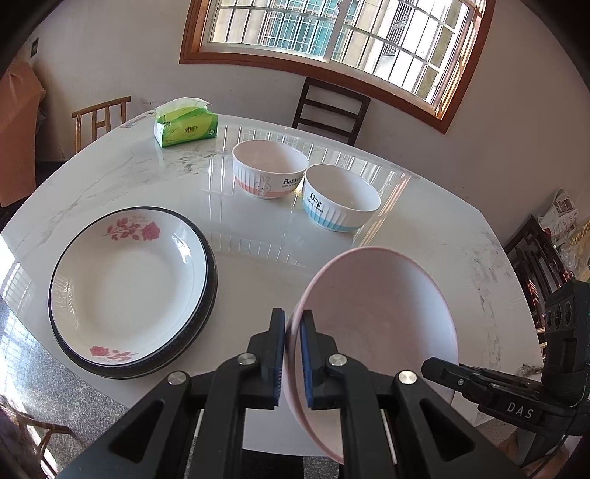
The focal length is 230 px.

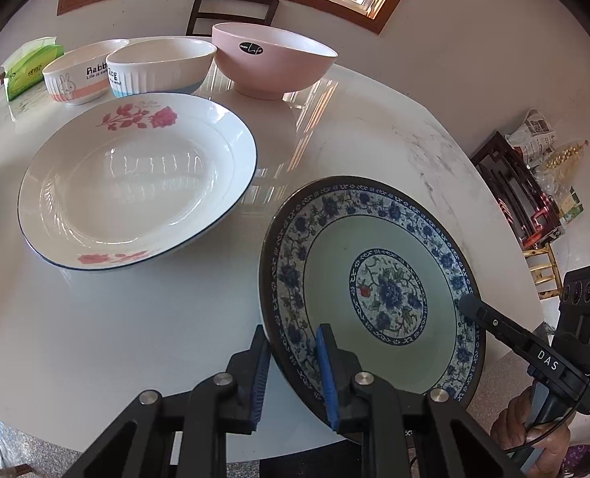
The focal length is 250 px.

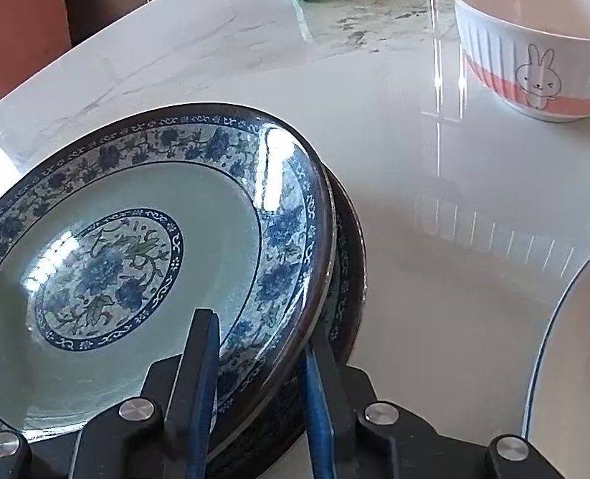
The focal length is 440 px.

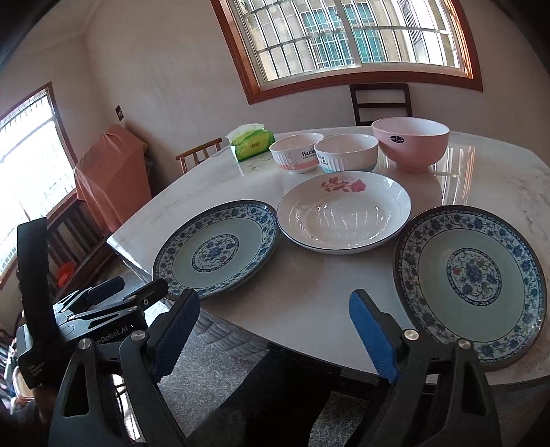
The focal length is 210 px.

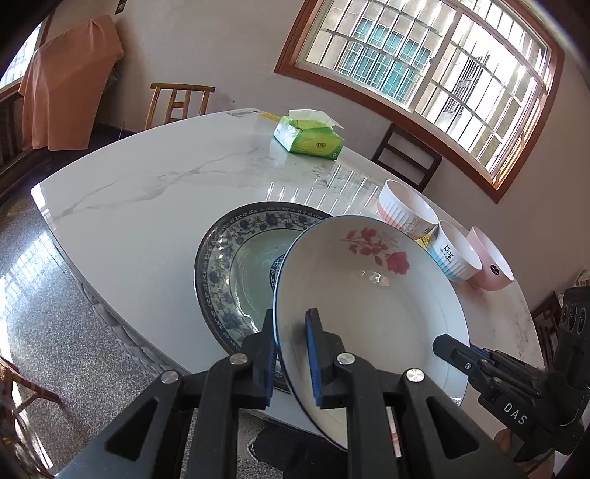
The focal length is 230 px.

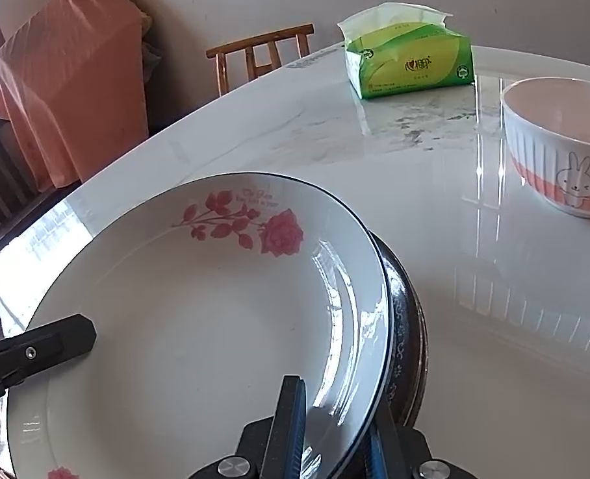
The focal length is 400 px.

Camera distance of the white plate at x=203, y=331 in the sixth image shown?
About 17.0 centimetres

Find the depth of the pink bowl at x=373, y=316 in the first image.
About 17.4 centimetres

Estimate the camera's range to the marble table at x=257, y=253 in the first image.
About 26.8 centimetres

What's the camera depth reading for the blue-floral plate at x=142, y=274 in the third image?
About 17.5 centimetres

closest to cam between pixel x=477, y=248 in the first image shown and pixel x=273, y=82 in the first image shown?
Pixel x=477, y=248 in the first image shown

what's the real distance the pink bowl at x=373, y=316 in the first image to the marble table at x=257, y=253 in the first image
About 15.2 centimetres

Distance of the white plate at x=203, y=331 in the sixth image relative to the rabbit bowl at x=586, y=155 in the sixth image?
About 20.5 centimetres

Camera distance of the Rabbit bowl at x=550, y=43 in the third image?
About 15.7 centimetres

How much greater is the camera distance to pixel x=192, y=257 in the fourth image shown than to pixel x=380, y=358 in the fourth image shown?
About 21.8 centimetres

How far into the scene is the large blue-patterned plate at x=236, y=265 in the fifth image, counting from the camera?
About 18.8 centimetres

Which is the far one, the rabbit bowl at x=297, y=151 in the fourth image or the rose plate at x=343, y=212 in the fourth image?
The rabbit bowl

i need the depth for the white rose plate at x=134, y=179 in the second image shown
About 15.3 centimetres

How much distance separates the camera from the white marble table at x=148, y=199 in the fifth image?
About 22.5 centimetres

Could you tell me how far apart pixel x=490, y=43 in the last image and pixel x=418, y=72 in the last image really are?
About 80.2 centimetres

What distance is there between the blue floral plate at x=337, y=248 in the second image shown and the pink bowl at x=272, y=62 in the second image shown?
About 22.0 centimetres

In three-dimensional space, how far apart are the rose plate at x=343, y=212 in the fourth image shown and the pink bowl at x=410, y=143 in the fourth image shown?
About 15.2 centimetres

